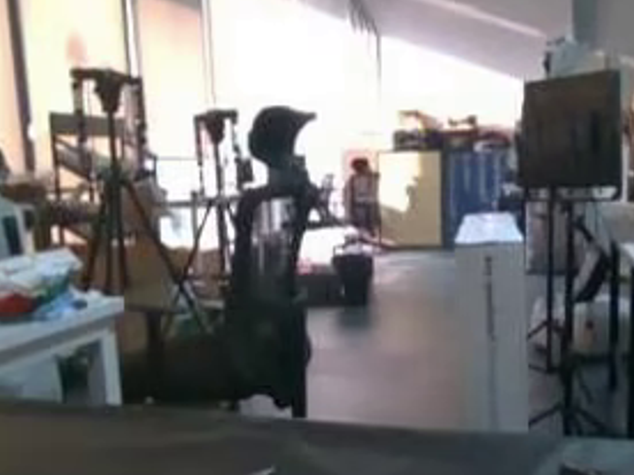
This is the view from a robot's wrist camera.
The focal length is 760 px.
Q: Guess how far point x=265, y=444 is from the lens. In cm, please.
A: 63.8
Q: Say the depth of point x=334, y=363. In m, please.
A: 3.769
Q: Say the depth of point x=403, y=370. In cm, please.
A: 357.8
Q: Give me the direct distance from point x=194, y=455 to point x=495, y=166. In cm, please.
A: 659.8
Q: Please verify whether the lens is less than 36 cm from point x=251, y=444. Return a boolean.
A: False
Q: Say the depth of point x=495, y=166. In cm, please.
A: 692.7
